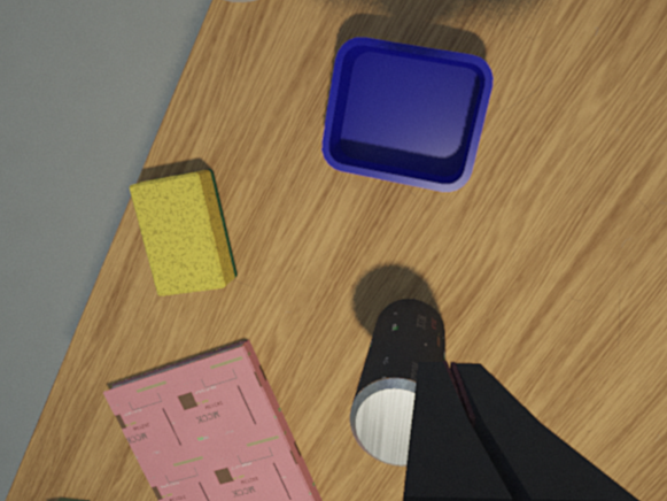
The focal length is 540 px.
A string stretched from the tray at (405, 113) to pixel (650, 179) would measure 169 millimeters.
The real-world distance between the book at (215, 439) and pixel (176, 454) is approximately 42 millimeters.
The tray at (405, 113) is at a depth of 373 millimeters.
